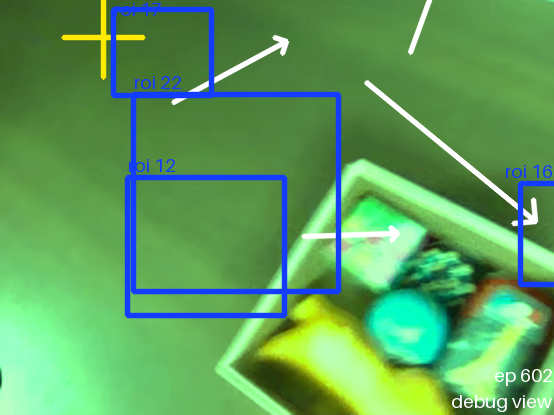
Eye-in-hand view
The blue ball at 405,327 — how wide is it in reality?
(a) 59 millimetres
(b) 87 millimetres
(a)

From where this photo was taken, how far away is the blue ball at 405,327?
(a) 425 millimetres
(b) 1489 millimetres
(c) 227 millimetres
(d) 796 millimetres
(a)

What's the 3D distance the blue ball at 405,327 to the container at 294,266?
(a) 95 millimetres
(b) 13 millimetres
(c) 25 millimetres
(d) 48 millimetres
(a)

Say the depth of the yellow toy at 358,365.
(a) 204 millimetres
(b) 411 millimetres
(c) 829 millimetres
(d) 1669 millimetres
(b)

